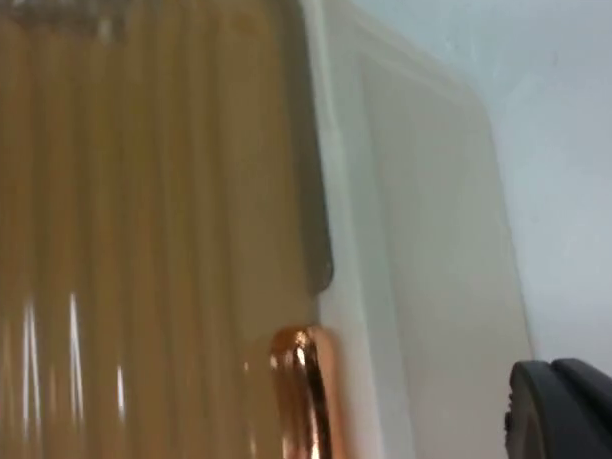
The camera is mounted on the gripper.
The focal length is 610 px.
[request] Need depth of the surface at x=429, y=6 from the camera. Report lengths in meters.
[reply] 0.302 m
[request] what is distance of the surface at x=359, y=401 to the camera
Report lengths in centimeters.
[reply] 15.4 cm
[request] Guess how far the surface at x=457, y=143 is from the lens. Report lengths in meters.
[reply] 0.273 m
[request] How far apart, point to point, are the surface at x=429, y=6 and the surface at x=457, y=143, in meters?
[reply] 0.076 m
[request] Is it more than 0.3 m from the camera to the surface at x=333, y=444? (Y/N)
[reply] N
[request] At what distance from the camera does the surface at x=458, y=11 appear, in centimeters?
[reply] 29.0 cm
